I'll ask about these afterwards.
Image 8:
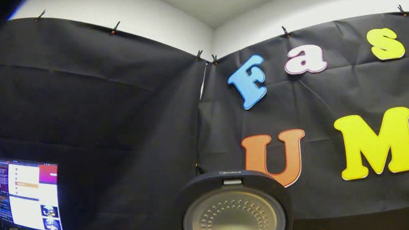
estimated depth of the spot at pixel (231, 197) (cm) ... 30
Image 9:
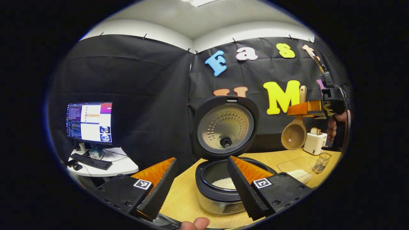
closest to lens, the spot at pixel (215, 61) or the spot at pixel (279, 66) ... spot at pixel (279, 66)
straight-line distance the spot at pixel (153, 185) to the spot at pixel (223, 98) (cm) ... 25
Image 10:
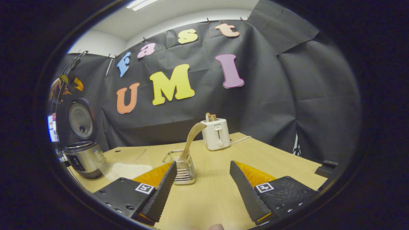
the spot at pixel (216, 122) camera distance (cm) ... 54
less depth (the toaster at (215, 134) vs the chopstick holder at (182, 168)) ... chopstick holder
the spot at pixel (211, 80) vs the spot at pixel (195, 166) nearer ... spot at pixel (195, 166)
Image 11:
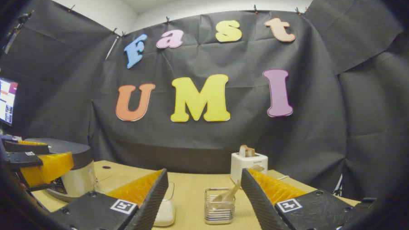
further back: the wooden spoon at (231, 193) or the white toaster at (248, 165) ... white toaster
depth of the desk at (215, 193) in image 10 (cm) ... 21
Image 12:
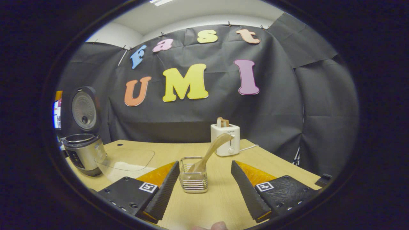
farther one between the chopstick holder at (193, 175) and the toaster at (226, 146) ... toaster
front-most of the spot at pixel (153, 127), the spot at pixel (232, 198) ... spot at pixel (232, 198)
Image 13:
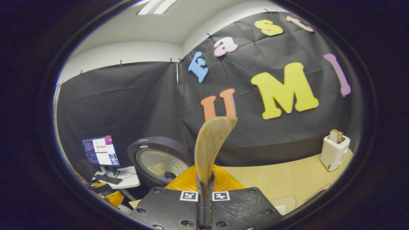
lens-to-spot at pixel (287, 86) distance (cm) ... 45
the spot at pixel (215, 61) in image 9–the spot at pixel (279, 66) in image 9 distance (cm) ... 61
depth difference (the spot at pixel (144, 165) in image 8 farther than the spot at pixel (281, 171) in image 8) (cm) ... 16
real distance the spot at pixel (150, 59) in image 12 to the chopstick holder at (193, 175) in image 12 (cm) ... 116
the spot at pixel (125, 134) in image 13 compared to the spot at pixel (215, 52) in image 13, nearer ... spot at pixel (215, 52) in image 13
